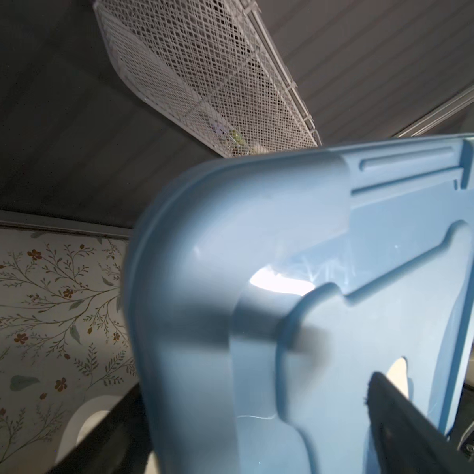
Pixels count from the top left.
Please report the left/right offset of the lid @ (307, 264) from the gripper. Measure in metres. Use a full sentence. In the left-right direction, the lid @ (307, 264) is displaced from the claw by 0.016 metres to the right.
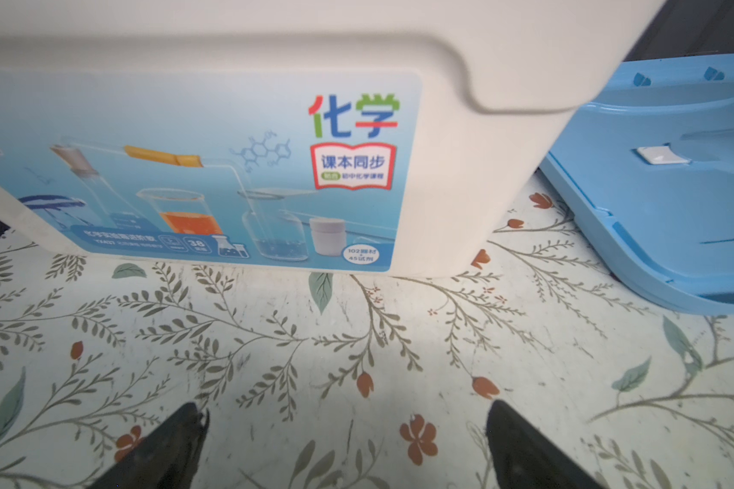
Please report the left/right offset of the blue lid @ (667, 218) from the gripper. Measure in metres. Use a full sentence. In the left-right direction, the blue lid @ (667, 218) is displaced from the claw by 0.212 metres to the right.
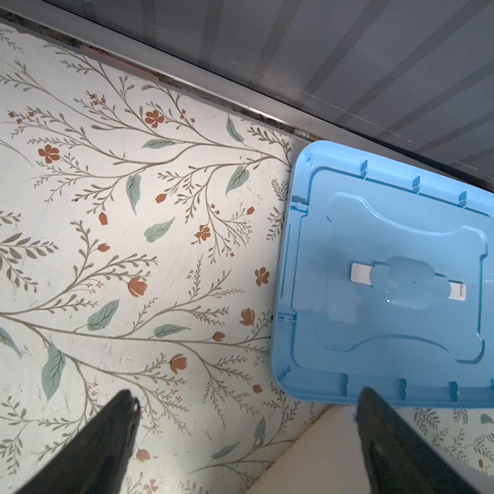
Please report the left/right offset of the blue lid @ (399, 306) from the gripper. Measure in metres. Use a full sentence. In the left-right direction, the blue lid @ (399, 306) is displaced from the claw by 0.179 metres to the right.
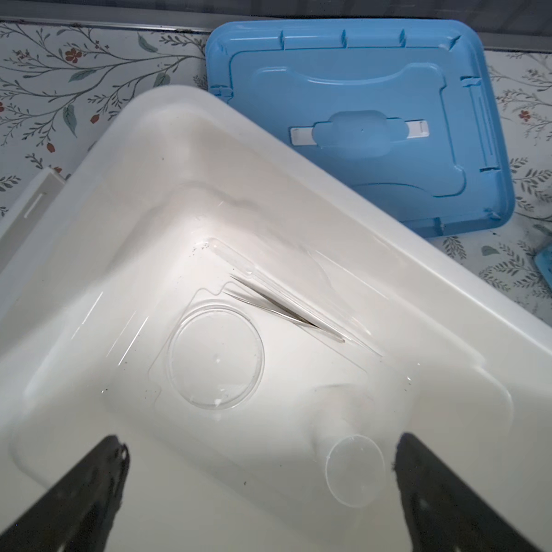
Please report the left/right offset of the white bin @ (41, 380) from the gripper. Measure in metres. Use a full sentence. In the left-right direction, the white bin @ (41, 380) is displaced from the claw by 0.128 metres to the left.
